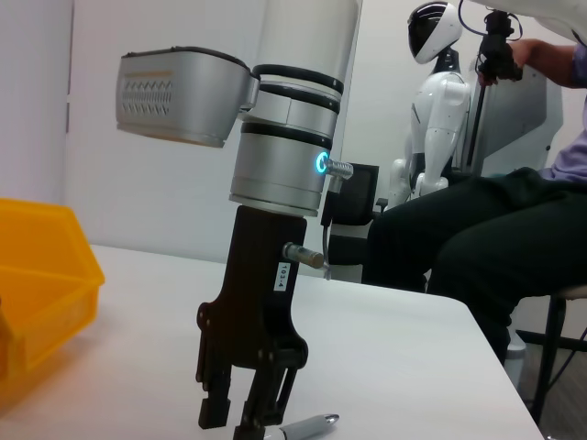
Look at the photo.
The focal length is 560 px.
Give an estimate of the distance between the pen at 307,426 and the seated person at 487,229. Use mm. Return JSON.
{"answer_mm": 716}
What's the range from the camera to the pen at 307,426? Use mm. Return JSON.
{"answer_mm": 408}
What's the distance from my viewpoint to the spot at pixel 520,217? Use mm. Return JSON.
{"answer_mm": 1013}
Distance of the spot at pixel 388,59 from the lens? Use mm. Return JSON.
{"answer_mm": 2552}
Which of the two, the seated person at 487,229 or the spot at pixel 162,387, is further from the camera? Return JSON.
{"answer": "seated person at 487,229"}
